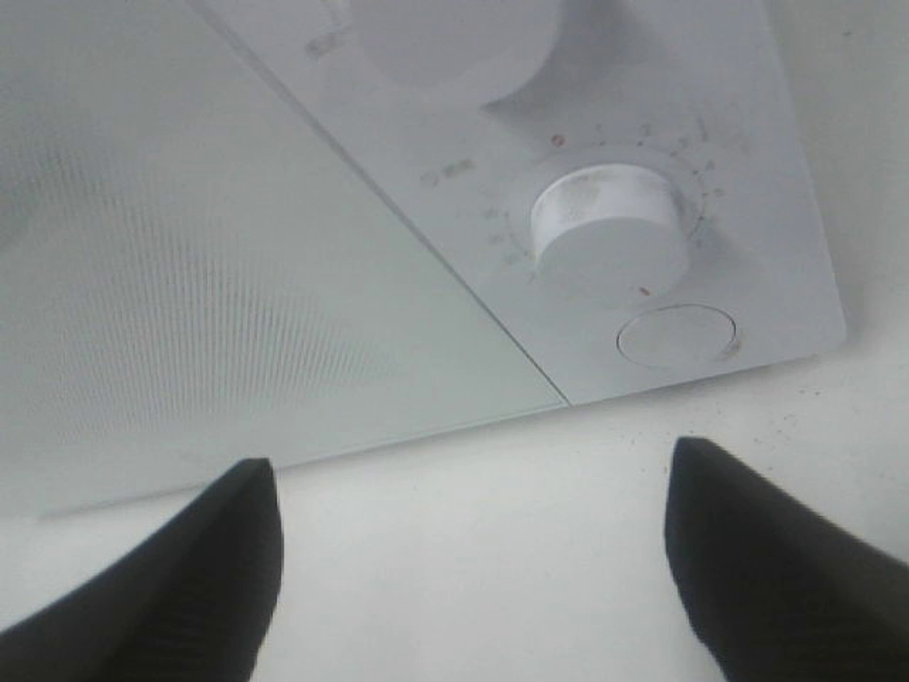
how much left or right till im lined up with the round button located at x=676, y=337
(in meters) 0.065 m to the right
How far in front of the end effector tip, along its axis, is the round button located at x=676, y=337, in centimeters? 10.5 cm
